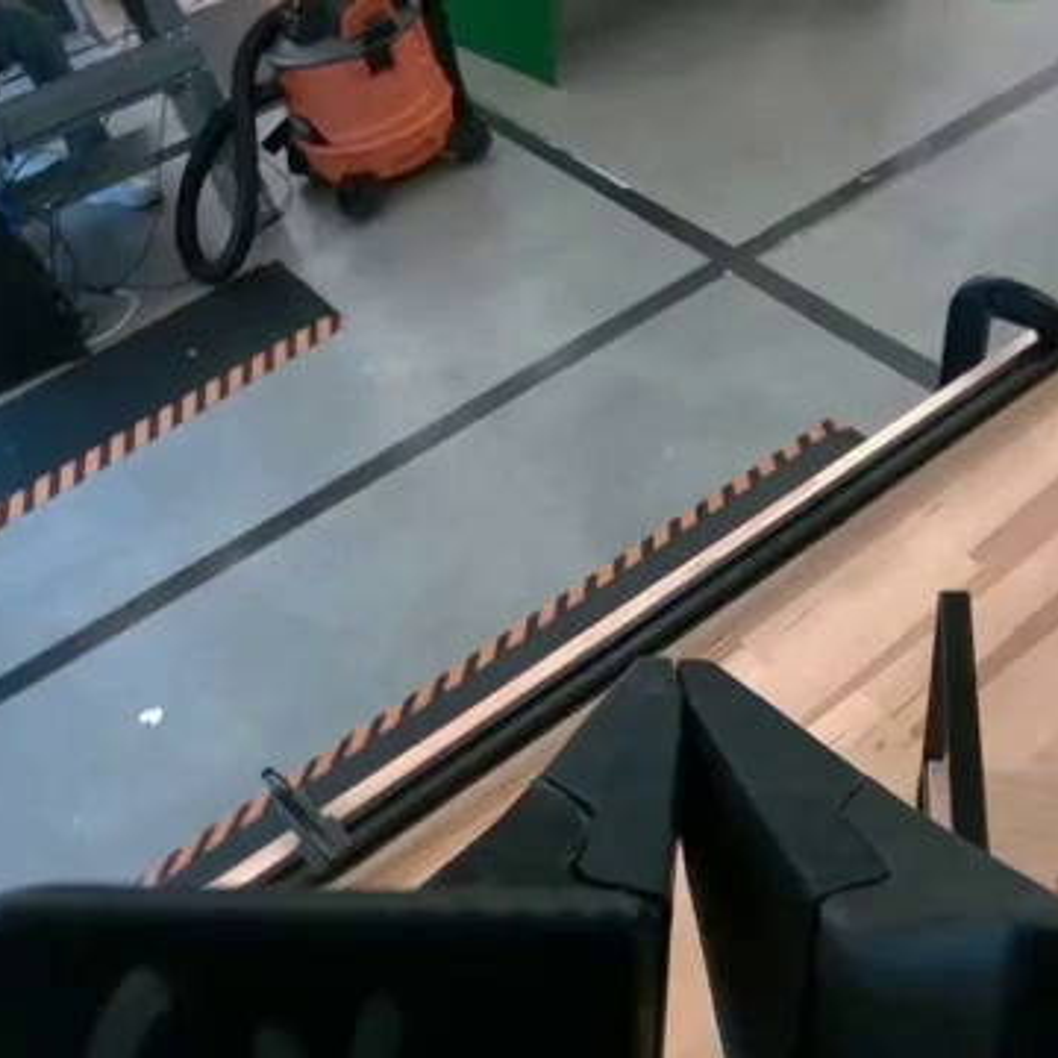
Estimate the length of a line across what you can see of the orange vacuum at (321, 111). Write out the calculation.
Real size ≈ 86.9 cm
Edges: (182, 172), (454, 53)
Apparent size = √((454 − 182)² + (172 − 53)²) = 297 px
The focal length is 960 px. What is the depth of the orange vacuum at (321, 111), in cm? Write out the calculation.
Distance = focal length × real size ÷ apparent size = 960 × 86.9 ÷ 297 = 280.9 cm
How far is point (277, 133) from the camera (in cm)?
292.3
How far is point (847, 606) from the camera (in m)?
0.585
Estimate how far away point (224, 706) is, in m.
1.736
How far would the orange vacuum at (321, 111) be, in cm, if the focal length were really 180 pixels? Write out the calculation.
Distance = focal length × real size ÷ apparent size = 180 × 86.9 ÷ 297 = 52.7 cm
